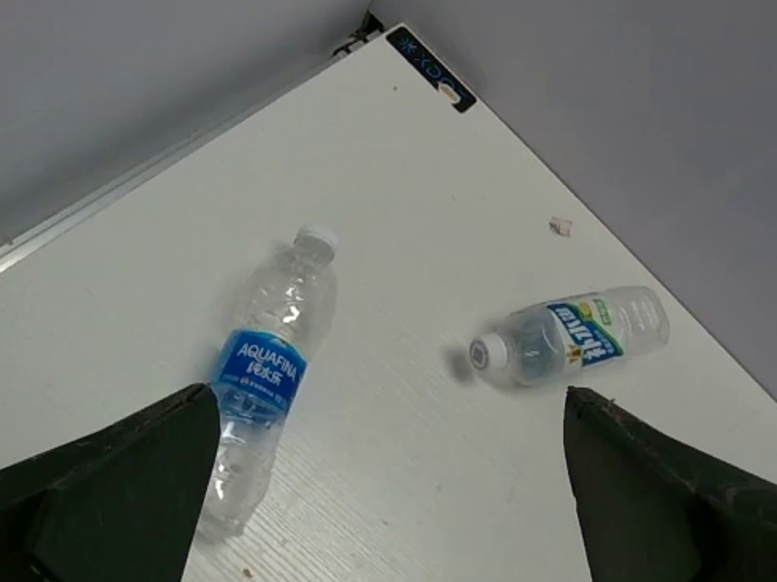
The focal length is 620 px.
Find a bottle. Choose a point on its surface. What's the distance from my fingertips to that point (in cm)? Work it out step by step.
Where the fingertips would meet: pixel (388, 400), depth ~ 14.9 cm
Bottle: pixel (287, 312), depth ~ 41.7 cm
Forward = object depth - fingertip depth = 41.7 - 14.9 = 26.8 cm
Right of the fingertips ~ -7.7 cm
Down from the fingertips ~ -2.9 cm
Total distance = sqrt(forward**2 + right**2 + down**2) = sqrt(26.8**2 + (-7.7)**2 + (-2.9)**2) = 28.0 cm
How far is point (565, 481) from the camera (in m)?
0.528
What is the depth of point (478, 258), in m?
0.577
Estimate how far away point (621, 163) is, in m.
0.615
